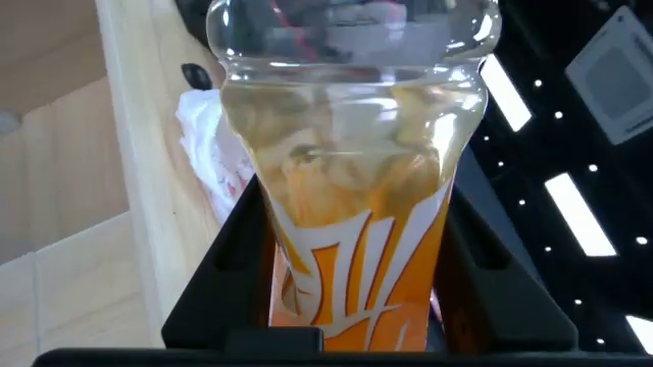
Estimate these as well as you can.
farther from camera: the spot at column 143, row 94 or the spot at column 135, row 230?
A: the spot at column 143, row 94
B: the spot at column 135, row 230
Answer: A
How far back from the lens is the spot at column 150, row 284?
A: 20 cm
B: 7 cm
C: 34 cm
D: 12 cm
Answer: C
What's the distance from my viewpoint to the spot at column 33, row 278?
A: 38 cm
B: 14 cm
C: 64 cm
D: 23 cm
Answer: A
